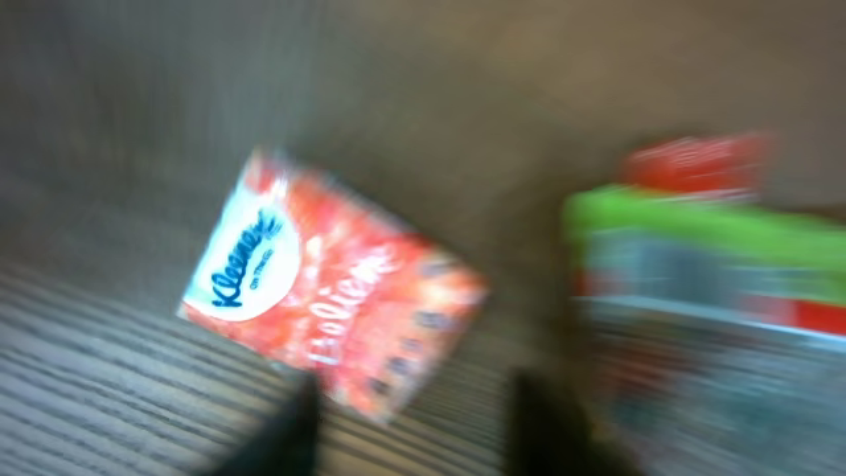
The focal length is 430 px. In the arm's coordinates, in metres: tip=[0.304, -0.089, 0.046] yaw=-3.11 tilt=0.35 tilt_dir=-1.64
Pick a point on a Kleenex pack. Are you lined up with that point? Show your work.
Kleenex pack: at (331, 298)
Spot straight below the gripper: (417, 342)
Offset right in the picture ~ -0.025 m
Offset up in the picture ~ 0.013 m
Picture right, in the arm's axes = (cos(yaw), sin(yaw)) = (cos(-3.11), sin(-3.11)) = (-1.000, -0.032)
Picture up, in the arm's axes = (-sin(yaw), cos(yaw)) = (0.032, -1.000)
Move = offset right * picture right + offset up * picture up = -0.025 * (-1.000, -0.032) + 0.013 * (0.032, -1.000) = (0.025, -0.012) m
Target = tip + move = (0.304, -0.089) + (0.025, -0.012) = (0.329, -0.101) m
Length of the move = sqrt(0.025**2 + (-0.012)**2) = 0.028 m
Lined up (within 0.02 m)? 0.028 >= 0.02, so no
